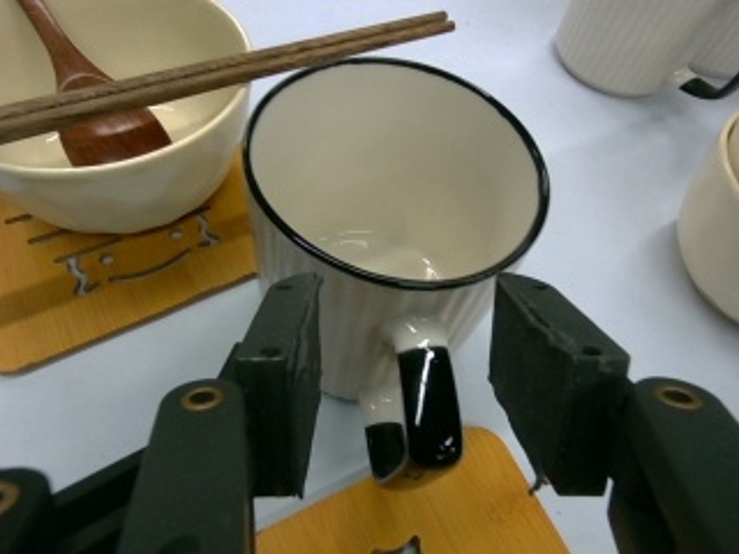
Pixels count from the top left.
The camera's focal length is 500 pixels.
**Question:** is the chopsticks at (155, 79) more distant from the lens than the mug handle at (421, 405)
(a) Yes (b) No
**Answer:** (a)

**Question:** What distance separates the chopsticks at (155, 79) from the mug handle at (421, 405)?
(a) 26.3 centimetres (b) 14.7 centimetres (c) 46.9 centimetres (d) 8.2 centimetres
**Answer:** (b)

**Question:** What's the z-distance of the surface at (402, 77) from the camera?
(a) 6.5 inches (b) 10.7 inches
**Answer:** (a)

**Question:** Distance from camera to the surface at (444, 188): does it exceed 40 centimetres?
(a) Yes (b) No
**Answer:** (b)

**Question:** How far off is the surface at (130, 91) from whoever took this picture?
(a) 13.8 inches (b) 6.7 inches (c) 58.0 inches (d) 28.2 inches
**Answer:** (b)

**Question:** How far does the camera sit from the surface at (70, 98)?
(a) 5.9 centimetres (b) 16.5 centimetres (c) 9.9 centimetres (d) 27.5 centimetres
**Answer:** (b)

